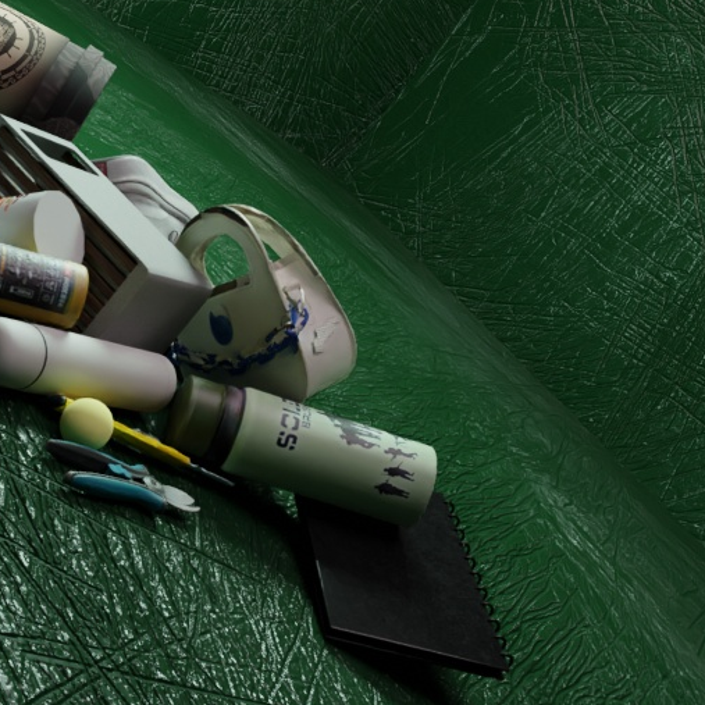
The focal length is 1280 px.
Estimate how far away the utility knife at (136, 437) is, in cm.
103.2
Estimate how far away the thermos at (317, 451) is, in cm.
111.1
